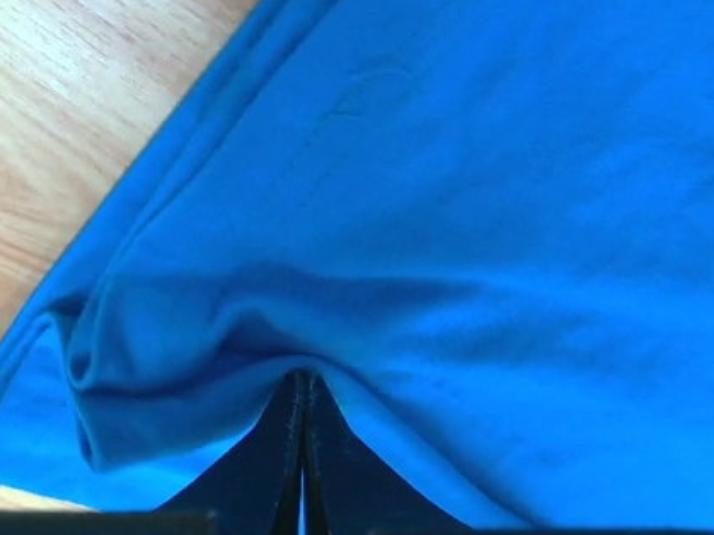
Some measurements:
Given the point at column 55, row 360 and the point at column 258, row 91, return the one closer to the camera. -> The point at column 258, row 91.
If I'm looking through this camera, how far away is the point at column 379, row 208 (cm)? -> 12 centimetres.
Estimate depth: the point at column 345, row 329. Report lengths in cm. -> 13 centimetres.
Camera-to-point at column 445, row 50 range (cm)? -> 10 centimetres.
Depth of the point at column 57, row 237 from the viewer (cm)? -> 13 centimetres.
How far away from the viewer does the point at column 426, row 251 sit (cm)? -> 13 centimetres.
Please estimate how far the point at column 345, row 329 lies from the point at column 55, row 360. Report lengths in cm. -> 6 centimetres.
